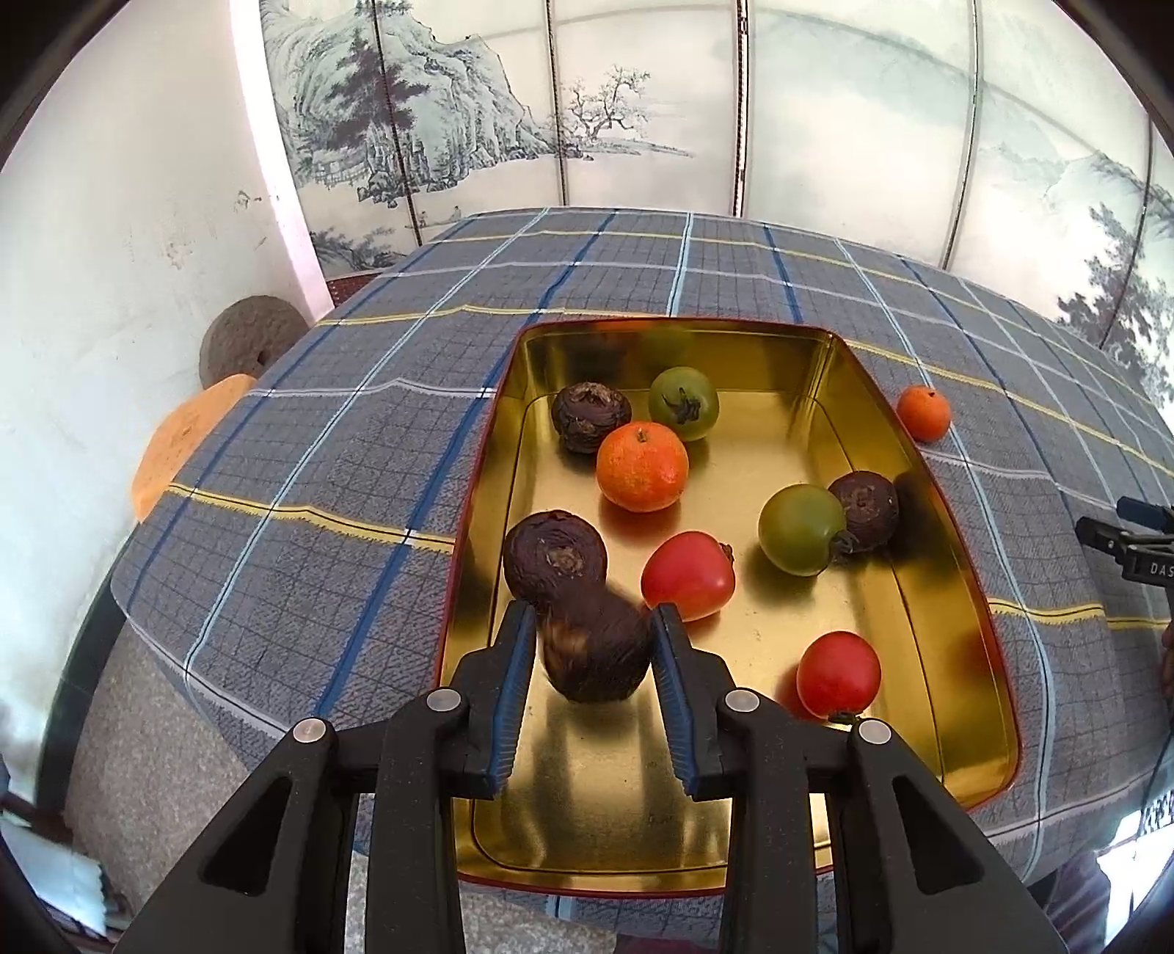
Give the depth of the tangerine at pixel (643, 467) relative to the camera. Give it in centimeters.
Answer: About 18.1 cm.
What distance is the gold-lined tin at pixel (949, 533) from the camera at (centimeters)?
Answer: About 12.9 cm.
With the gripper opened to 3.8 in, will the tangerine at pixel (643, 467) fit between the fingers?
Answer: Yes.
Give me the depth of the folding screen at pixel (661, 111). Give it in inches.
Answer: About 27.2 in.
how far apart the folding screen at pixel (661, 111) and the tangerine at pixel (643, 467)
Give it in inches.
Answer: About 38.0 in.
